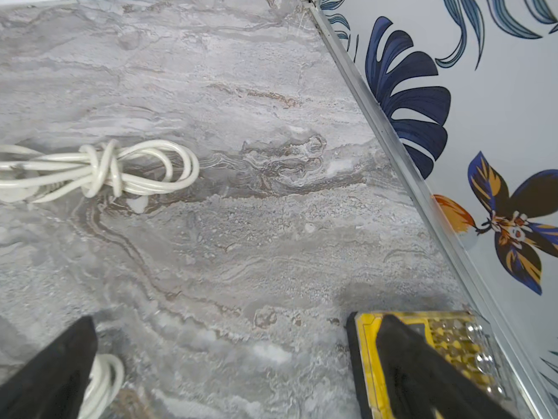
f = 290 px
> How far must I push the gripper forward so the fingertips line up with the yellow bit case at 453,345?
around 8.7 centimeters
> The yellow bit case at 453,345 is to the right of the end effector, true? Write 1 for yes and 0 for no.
1
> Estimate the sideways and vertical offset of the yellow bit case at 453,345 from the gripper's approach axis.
right 17.1 centimeters, down 13.3 centimeters
